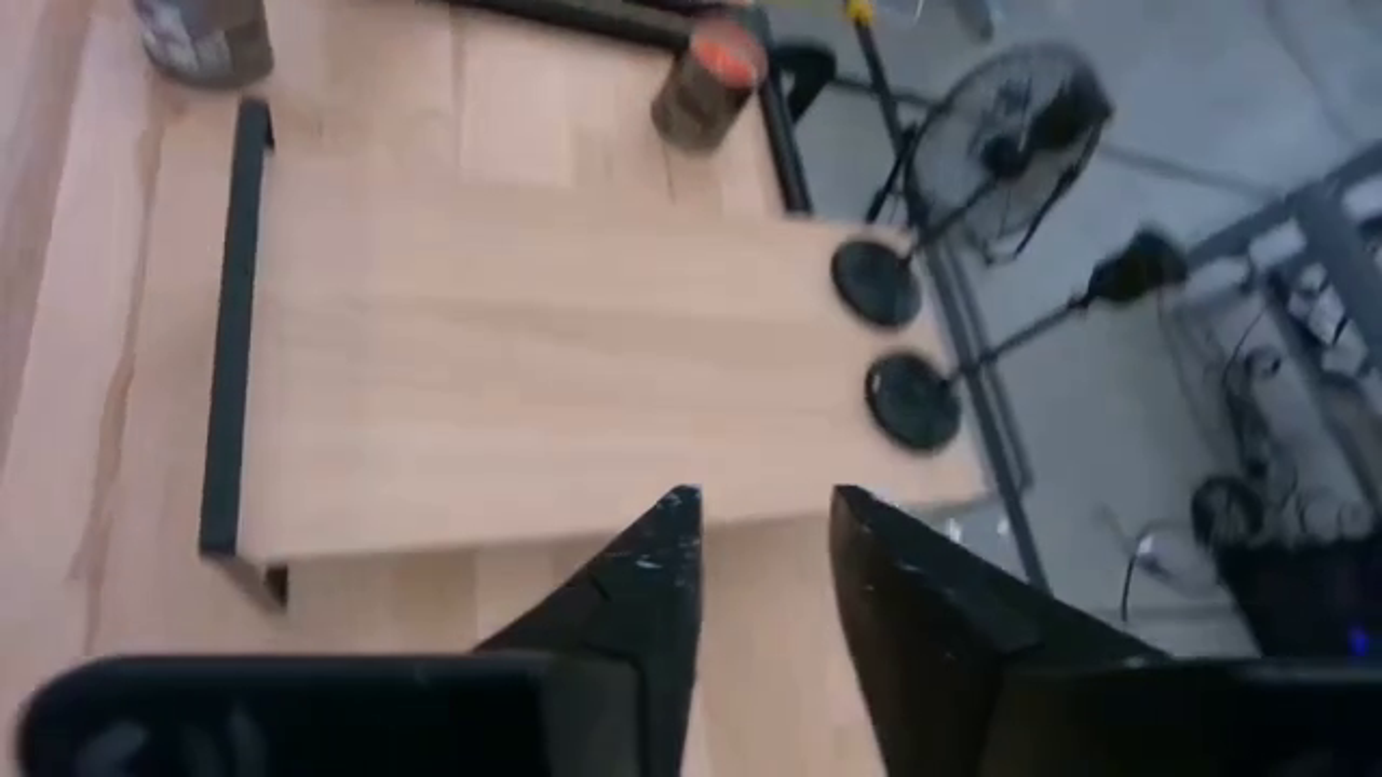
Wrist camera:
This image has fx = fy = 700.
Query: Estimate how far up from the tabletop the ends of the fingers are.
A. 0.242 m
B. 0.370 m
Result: B. 0.370 m
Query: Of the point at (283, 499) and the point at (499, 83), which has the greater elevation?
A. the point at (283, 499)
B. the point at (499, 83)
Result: A. the point at (283, 499)
